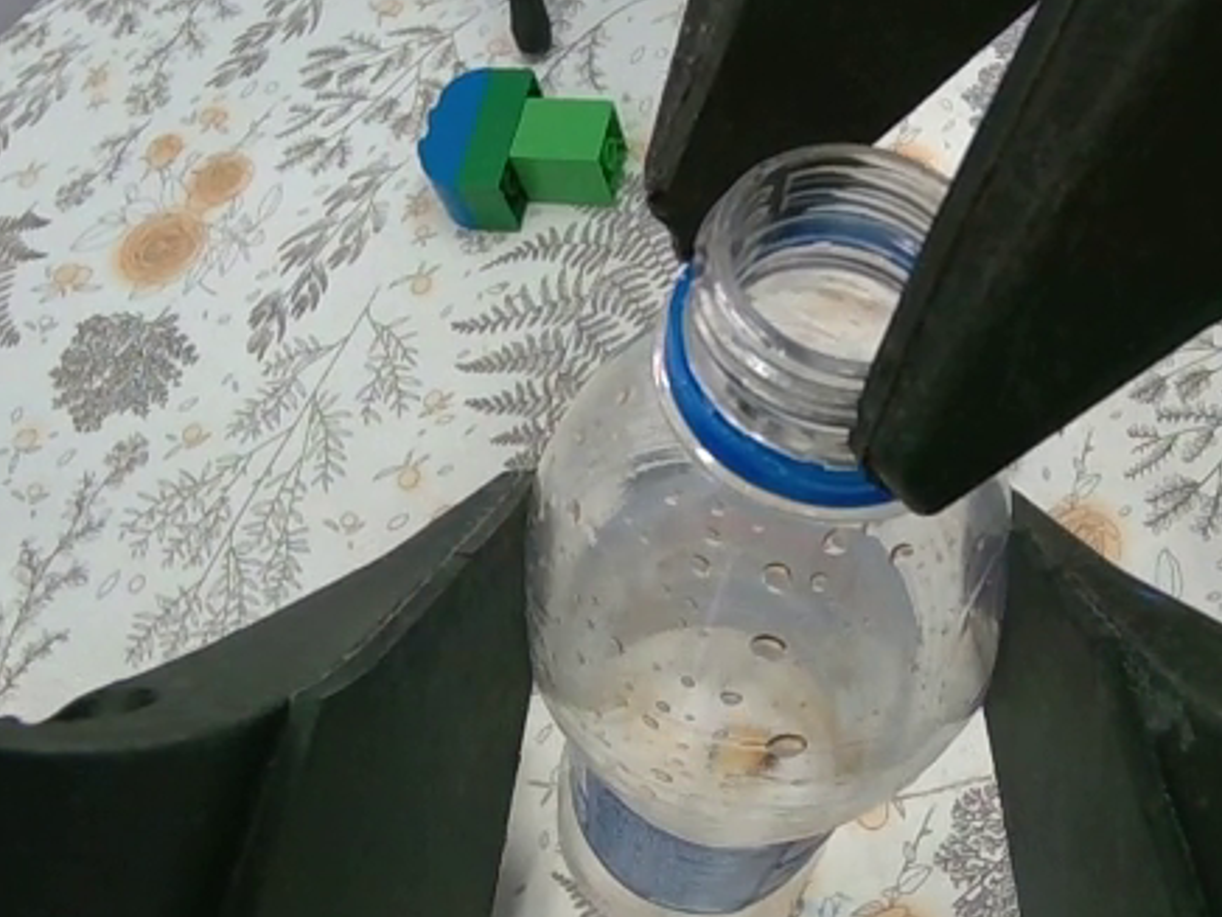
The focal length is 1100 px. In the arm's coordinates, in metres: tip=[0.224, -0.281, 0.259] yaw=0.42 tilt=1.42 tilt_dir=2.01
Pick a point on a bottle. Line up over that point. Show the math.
Bottle: pixel (763, 646)
Spot straight below the gripper: (758, 502)
Gap right in the picture ≈ 0.004 m
Gap up in the picture ≈ -0.029 m
Picture right, in the arm's axes = (cos(yaw), sin(yaw)) = (cos(0.42), sin(0.42)) = (0.913, 0.408)
Picture up, in the arm's axes = (-sin(yaw), cos(yaw)) = (-0.408, 0.913)
Move = gap right × picture right + gap up × picture up = 0.004 × (0.913, 0.408) + (-0.029) × (-0.408, 0.913) = (0.015, -0.025) m
Target = tip + move = (0.224, -0.281) + (0.015, -0.025) = (0.239, -0.306) m
Length of the move = √(0.015² + (-0.025)²) = 0.029 m
Lined up already (within 0.02 m)? 0.029 ≥ 0.02, so no
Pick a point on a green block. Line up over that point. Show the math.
Green block: pixel (570, 150)
Spot straight below the gripper: (758, 502)
Gap right in the picture ≈ -0.098 m
Gap up in the picture ≈ 0.245 m
Picture right, in the arm's axes = (cos(yaw), sin(yaw)) = (cos(0.42), sin(0.42)) = (0.913, 0.408)
Picture up, in the arm's axes = (-sin(yaw), cos(yaw)) = (-0.408, 0.913)
Move = gap right × picture right + gap up × picture up = -0.098 × (0.913, 0.408) + 0.245 × (-0.408, 0.913) = (-0.189, 0.184) m
Target = tip + move = (0.224, -0.281) + (-0.189, 0.184) = (0.035, -0.097) m
Length of the move = √((-0.189)² + 0.184²) = 0.264 m
Lined up already (within 0.02 m)? 0.264 ≥ 0.02, so no
